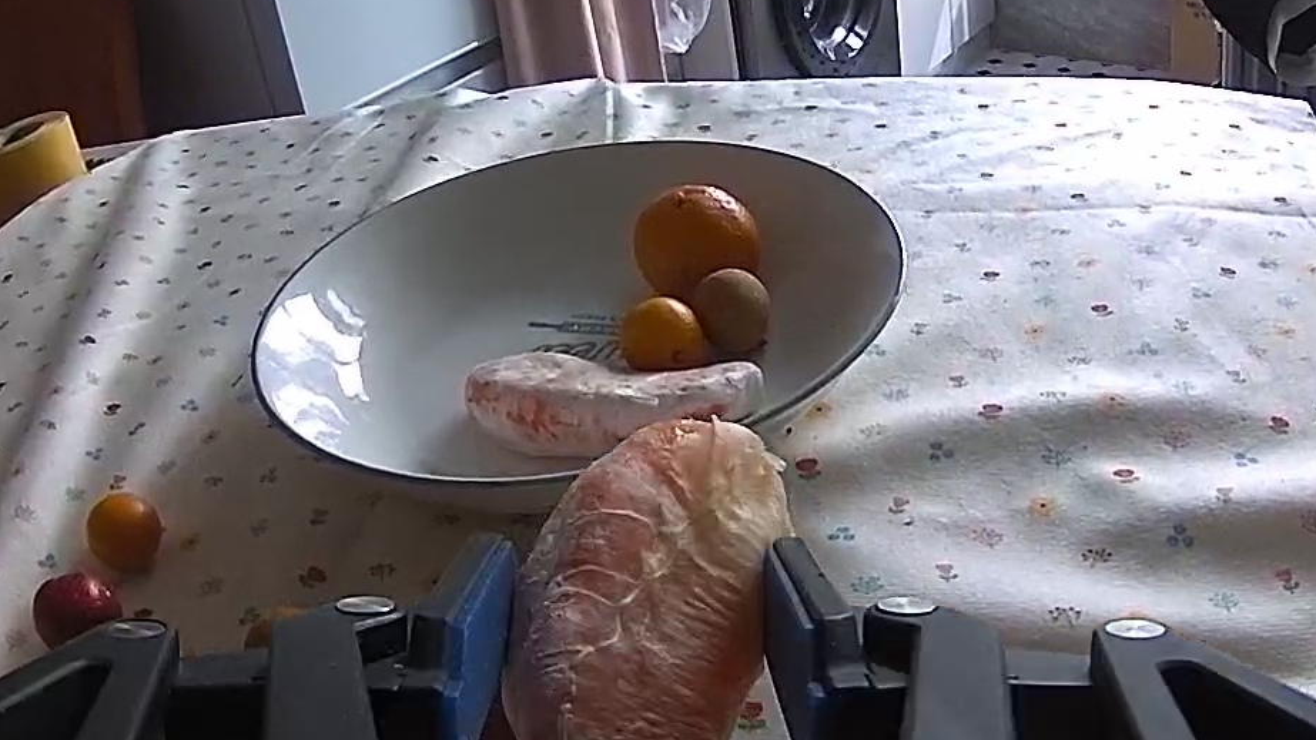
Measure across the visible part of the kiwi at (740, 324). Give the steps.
Physical span ≈ 2.9 cm
Edges: (716, 272), (755, 354)
Apparent span = sqrt((755 - 716)^2 + (354 - 272)^2) = 91 px
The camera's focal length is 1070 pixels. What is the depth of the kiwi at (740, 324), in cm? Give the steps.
Distance from the camera = focal length * physical span / apparent span = 1070 * 2.9 / 91 = 34.1 cm
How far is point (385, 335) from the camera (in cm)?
37.2
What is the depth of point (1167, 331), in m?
0.322
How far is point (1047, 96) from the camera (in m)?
0.524
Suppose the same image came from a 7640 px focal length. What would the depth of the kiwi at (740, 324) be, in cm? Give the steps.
Distance from the camera = focal length * physical span / apparent span = 7640 * 2.9 / 91 = 243.5 cm
